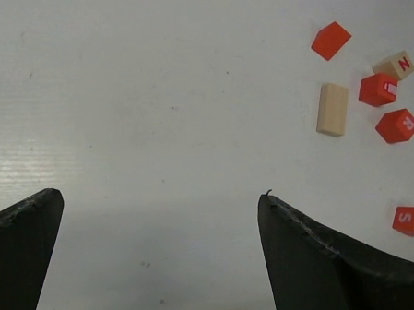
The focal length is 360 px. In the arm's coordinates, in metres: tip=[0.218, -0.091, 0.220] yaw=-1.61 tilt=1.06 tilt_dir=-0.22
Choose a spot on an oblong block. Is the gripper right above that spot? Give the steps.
Oblong block: at (333, 110)
Spot straight below the gripper: (97, 207)
Gap right in the picture ≈ 0.269 m
Gap up in the picture ≈ 0.119 m
Picture right, in the arm's axes = (cos(yaw), sin(yaw)) = (cos(-1.61), sin(-1.61)) = (-0.039, -0.999)
Picture up, in the arm's axes = (-sin(yaw), cos(yaw)) = (0.999, -0.039)
Move = gap right × picture right + gap up × picture up = 0.269 × (-0.039, -0.999) + 0.119 × (0.999, -0.039) = (0.108, -0.273) m
New position = tip + move = (0.218, -0.091) + (0.108, -0.273) = (0.326, -0.364) m
Length of the move = √(0.108² + (-0.273)²) = 0.294 m
Lined up (within 0.02 m)? 0.294 ≥ 0.02, so no
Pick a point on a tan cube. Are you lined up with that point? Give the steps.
Tan cube: at (395, 65)
Spot straight below the gripper: (97, 207)
Gap right in the picture ≈ 0.349 m
Gap up in the picture ≈ 0.177 m
Picture right, in the arm's axes = (cos(yaw), sin(yaw)) = (cos(-1.61), sin(-1.61)) = (-0.039, -0.999)
Picture up, in the arm's axes = (-sin(yaw), cos(yaw)) = (0.999, -0.039)
Move = gap right × picture right + gap up × picture up = 0.349 × (-0.039, -0.999) + 0.177 × (0.999, -0.039) = (0.163, -0.356) m
New position = tip + move = (0.218, -0.091) + (0.163, -0.356) = (0.381, -0.447) m
Length of the move = √(0.163² + (-0.356)²) = 0.392 m
Lined up (within 0.02 m)? 0.392 ≥ 0.02, so no
